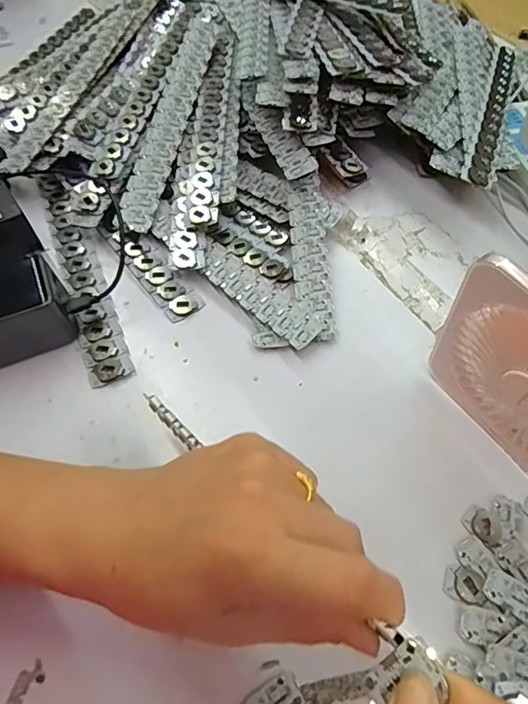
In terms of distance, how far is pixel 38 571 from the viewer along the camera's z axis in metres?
0.215

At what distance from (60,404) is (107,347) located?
0.049 m

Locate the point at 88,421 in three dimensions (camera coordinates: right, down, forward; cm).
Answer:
(-11.6, 4.6, 35.4)

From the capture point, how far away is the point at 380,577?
17.9 centimetres

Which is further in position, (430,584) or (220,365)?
(220,365)

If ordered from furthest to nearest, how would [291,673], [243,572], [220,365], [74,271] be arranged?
[74,271]
[220,365]
[291,673]
[243,572]

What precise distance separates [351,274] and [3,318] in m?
0.253

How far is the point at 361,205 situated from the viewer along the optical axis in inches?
17.49

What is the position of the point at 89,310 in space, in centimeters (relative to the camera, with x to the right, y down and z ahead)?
(-13.1, -3.5, 39.6)

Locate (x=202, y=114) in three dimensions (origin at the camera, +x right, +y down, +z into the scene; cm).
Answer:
(-5.5, -22.8, 45.2)

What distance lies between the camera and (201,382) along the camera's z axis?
36.4cm

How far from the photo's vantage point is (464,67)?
1.503ft

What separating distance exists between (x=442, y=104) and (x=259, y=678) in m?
0.486

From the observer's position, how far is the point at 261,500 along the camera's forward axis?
193mm

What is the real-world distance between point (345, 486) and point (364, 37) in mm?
415

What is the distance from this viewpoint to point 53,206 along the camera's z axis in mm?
463

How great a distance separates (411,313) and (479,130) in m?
0.200

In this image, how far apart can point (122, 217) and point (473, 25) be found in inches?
18.37

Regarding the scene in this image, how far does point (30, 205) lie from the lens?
473 millimetres

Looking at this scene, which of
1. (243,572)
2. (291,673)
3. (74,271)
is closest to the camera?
(243,572)

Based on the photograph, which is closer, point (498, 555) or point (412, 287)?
point (498, 555)

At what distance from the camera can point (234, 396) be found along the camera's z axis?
1.167ft

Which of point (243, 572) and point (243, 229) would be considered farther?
point (243, 229)
